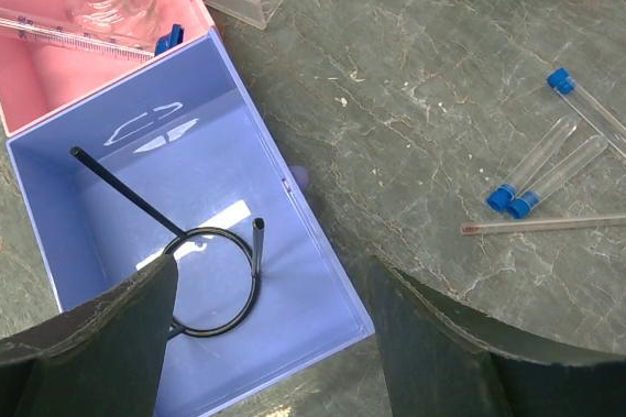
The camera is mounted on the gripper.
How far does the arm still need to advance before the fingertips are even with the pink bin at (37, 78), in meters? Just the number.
0.263
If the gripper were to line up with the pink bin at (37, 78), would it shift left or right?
left
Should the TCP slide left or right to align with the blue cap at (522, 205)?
right
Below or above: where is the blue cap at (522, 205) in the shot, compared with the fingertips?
above
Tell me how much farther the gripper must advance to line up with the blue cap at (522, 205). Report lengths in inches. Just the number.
4.4
